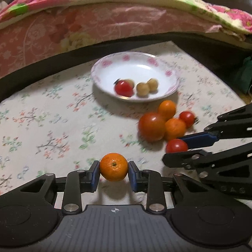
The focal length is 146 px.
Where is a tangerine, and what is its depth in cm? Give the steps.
Location: (113, 166)
Endpoints: (114, 152), (114, 181)
Span in pixels = 181 − 152 = 29 px
Real span ≈ 3.0 cm
Depth = focal length × real span / span in pixels = 146 × 3.0 / 29 = 15.1 cm
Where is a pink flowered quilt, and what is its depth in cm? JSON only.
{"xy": [96, 25], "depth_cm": 27.4}
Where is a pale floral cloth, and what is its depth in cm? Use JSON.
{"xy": [42, 124], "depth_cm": 23.7}
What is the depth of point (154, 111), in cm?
25.7
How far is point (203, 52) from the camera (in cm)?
48.9
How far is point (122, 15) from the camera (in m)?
0.280
